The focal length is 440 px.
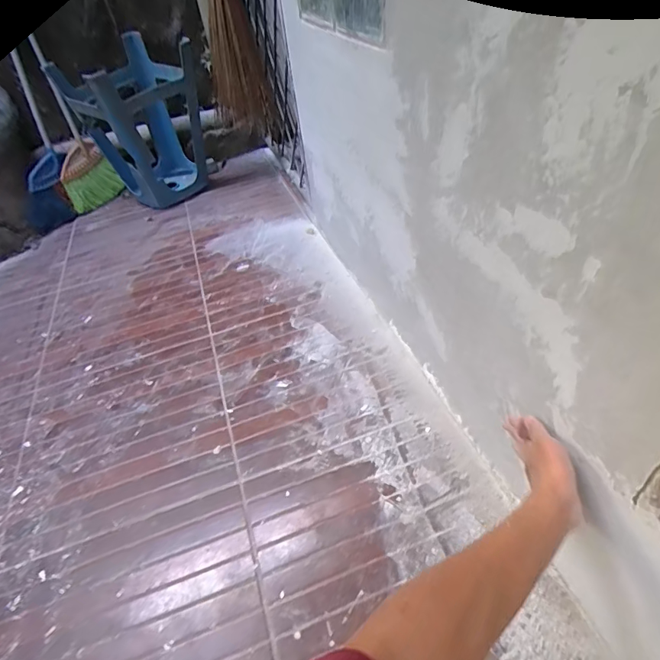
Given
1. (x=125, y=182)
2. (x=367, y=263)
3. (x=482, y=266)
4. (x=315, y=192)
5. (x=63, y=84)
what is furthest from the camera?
(x=125, y=182)

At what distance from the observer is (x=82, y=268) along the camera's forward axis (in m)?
1.270

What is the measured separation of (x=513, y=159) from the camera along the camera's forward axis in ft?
1.436

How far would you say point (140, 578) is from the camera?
66.2 cm

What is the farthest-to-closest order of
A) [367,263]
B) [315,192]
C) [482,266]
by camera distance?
[315,192] > [367,263] > [482,266]

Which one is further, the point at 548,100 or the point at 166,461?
the point at 166,461

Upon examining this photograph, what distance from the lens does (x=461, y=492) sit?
689 millimetres

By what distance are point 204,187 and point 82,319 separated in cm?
64.4

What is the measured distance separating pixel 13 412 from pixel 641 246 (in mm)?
1096

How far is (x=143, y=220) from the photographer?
1.415 m

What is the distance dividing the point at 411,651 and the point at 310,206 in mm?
1160

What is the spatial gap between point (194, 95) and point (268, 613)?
1.390 m

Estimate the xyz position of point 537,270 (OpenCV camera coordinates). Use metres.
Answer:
(0.213, -0.062, 0.452)

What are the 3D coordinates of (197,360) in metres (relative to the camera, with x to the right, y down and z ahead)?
(-0.293, 0.067, 0.970)

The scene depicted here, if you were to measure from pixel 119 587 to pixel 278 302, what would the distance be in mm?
641

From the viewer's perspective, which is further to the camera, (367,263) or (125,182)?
(125,182)

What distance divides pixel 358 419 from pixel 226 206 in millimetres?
933

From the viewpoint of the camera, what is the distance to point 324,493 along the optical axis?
28.31 inches

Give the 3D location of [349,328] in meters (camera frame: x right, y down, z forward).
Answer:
(0.044, -0.004, 0.982)

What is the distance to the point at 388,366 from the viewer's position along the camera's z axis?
2.918 ft

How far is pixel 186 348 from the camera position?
0.995m

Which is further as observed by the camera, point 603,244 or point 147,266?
point 147,266

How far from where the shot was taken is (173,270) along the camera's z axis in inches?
48.02
